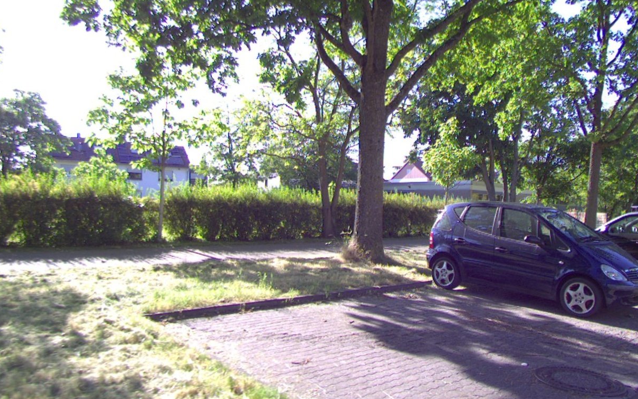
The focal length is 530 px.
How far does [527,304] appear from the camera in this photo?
27.0ft

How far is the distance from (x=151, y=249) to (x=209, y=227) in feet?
11.5

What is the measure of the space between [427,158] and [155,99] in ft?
44.9

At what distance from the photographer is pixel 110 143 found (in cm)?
1705

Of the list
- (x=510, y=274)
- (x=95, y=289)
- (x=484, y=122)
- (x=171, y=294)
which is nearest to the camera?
(x=171, y=294)

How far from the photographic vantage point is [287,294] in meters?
7.90

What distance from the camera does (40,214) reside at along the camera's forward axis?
1440 cm

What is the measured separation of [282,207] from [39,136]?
1431 inches

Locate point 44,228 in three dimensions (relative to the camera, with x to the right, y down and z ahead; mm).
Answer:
(-7618, 762, 14542)

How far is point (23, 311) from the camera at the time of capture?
6.10m

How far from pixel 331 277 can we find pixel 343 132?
35.7 feet

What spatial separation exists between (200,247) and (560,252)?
10.5 m

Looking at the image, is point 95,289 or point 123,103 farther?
point 123,103

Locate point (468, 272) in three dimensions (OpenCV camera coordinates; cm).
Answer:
(262, 123, 918)

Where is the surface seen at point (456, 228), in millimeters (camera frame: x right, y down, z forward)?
(2434, 503, 9334)

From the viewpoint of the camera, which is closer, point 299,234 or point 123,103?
point 123,103

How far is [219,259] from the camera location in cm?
1327

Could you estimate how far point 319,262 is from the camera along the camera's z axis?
11.9 metres

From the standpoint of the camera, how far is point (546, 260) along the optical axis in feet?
26.5

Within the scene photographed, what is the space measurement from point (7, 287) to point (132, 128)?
8841 mm

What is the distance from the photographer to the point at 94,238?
1531 centimetres

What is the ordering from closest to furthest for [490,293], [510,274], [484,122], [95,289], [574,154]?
[95,289], [510,274], [490,293], [484,122], [574,154]
